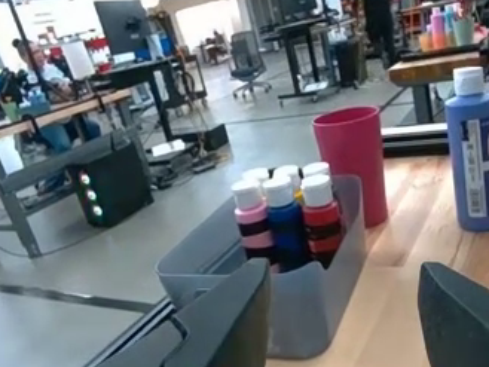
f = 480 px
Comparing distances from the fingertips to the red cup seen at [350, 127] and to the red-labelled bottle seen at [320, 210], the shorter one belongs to the red-labelled bottle.
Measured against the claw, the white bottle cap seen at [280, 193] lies left.
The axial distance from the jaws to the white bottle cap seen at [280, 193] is 325 millimeters.
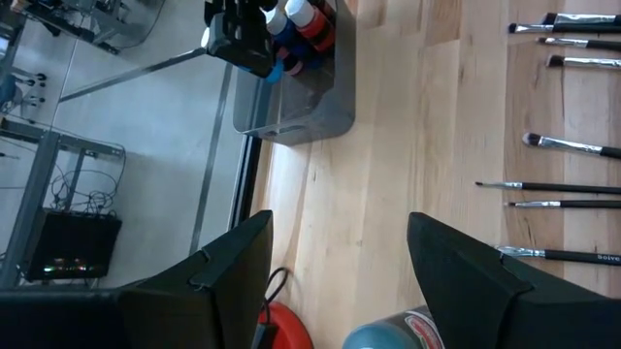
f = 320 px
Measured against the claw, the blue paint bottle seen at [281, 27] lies left.
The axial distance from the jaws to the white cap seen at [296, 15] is 293 millimeters.
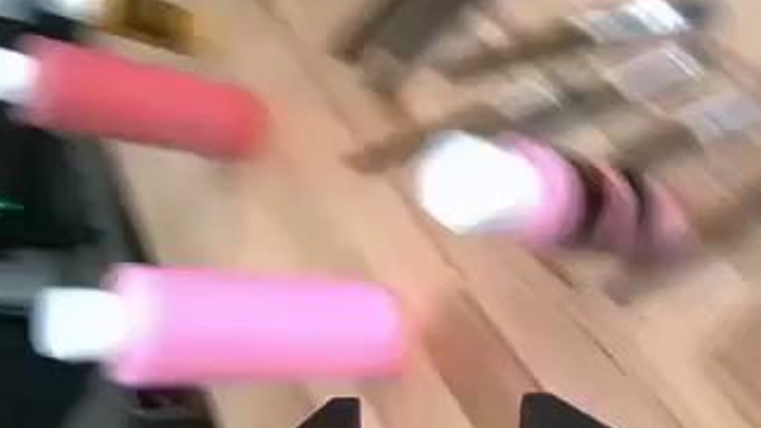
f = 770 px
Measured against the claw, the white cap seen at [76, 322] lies left.
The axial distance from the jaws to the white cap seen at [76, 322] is 172 millimeters.
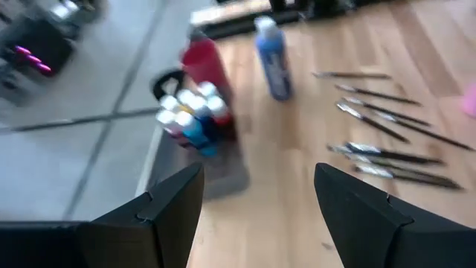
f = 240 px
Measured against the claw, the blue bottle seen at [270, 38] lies right.
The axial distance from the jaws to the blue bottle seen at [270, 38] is 330 millimeters.
